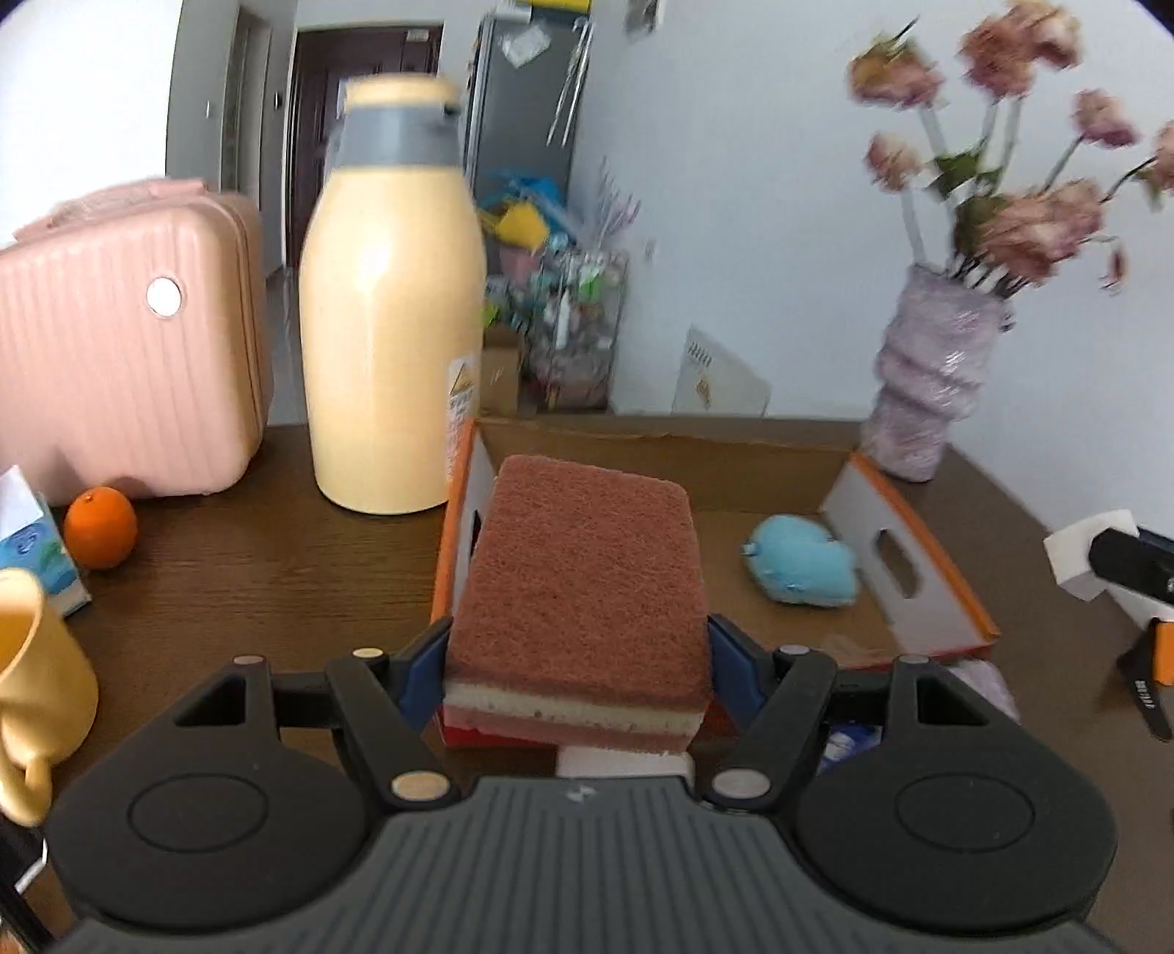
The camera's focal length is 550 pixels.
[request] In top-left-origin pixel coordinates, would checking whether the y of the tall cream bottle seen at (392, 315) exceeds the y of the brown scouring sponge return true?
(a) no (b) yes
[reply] a
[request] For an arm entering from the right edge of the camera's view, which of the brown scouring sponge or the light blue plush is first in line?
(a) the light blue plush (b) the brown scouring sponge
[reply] a
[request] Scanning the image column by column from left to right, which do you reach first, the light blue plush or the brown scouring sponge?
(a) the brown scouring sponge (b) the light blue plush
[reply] a
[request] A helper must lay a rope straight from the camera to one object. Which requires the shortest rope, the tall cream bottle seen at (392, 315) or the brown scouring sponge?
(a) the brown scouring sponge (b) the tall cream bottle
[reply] a
